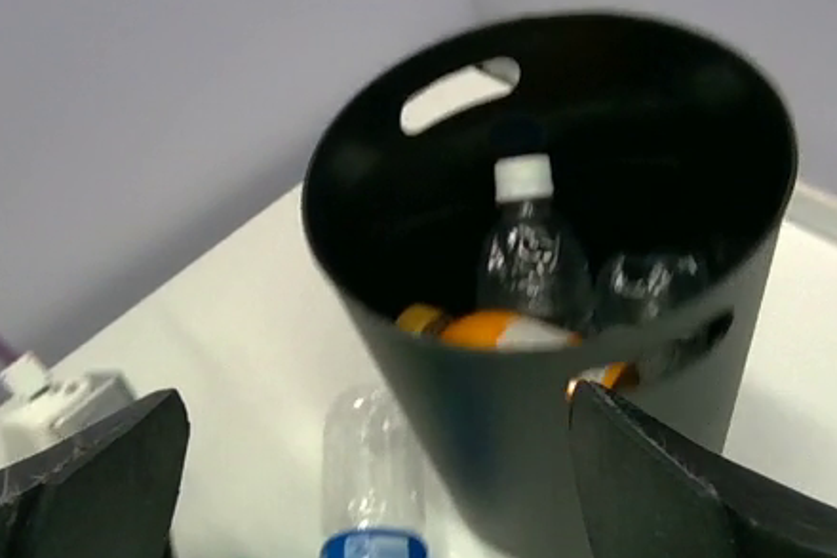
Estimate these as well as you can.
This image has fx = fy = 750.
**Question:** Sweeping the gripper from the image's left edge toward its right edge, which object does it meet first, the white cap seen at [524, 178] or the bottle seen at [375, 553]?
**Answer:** the bottle

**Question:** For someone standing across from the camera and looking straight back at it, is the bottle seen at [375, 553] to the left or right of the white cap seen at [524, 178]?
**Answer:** right

